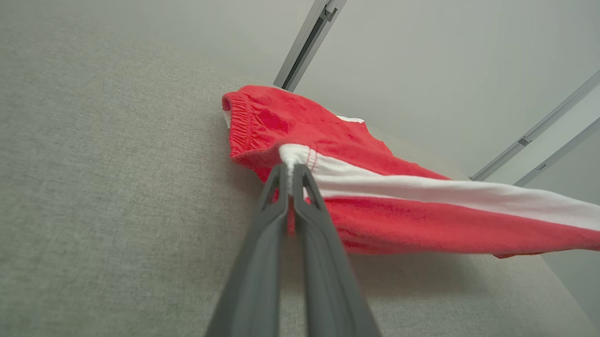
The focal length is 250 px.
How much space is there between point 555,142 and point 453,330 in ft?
3.87

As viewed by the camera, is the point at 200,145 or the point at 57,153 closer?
the point at 57,153

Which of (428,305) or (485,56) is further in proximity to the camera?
(485,56)

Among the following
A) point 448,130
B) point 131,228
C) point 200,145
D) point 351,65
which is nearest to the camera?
point 131,228

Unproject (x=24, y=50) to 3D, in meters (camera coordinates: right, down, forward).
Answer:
(-0.240, -0.102, 0.196)

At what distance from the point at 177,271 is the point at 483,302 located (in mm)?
302

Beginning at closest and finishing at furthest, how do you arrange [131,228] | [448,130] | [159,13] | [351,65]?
1. [131,228]
2. [159,13]
3. [351,65]
4. [448,130]

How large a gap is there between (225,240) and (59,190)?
101 millimetres

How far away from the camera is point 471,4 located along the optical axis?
66.1cm

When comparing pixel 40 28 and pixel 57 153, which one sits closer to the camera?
pixel 57 153

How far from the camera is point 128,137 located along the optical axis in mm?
186

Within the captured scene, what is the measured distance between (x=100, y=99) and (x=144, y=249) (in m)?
0.14

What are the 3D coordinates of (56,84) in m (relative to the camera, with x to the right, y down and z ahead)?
(-0.194, -0.066, 0.186)

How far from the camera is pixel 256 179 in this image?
0.722 ft

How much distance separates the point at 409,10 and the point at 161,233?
31.03 inches

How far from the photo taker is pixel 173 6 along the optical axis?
552mm

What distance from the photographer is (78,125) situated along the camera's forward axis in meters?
0.17

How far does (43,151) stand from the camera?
0.15 metres

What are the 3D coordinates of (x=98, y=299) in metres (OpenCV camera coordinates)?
(-0.098, 0.064, 0.120)

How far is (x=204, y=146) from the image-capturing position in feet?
0.71

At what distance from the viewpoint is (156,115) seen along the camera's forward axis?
21.6cm

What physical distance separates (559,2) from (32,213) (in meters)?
1.19

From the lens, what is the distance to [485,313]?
0.26m
